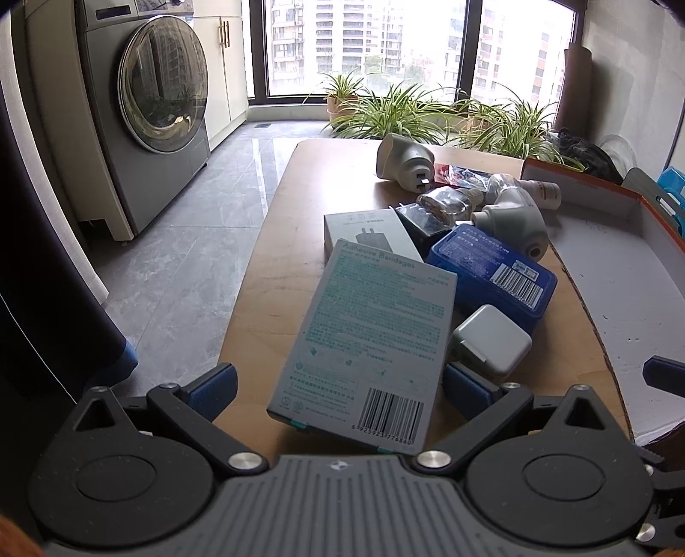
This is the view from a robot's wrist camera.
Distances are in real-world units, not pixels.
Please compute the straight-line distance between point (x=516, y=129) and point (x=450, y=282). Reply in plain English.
From point (x=516, y=129) to point (x=450, y=282) it is 1184 millimetres.
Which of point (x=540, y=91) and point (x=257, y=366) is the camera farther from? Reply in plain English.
Between point (x=257, y=366) and point (x=540, y=91), the one that lies farther from the camera is point (x=540, y=91).
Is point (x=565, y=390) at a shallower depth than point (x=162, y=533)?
No
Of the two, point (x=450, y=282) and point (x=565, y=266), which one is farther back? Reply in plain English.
In this photo, of point (x=450, y=282) and point (x=565, y=266), the more distant one is point (x=565, y=266).
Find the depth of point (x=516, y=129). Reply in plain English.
Point (x=516, y=129) lies at roughly 966 millimetres from the camera.
